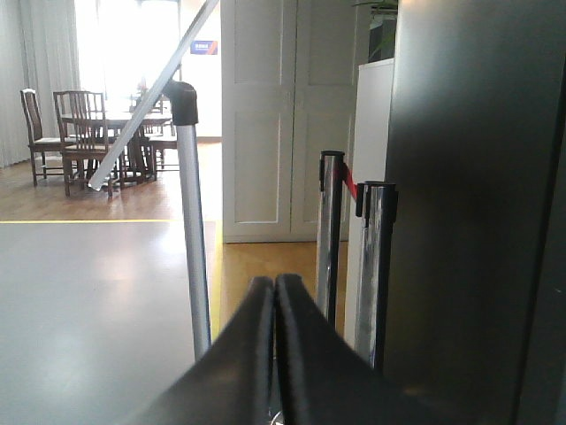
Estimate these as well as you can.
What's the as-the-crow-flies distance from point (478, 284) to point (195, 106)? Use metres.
I get 0.547 metres.

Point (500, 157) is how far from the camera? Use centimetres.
The camera is 69.0 centimetres from point (500, 157).

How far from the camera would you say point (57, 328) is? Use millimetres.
Its depth is about 1958 millimetres.

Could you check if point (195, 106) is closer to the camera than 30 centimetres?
no

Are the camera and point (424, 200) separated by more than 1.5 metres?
no

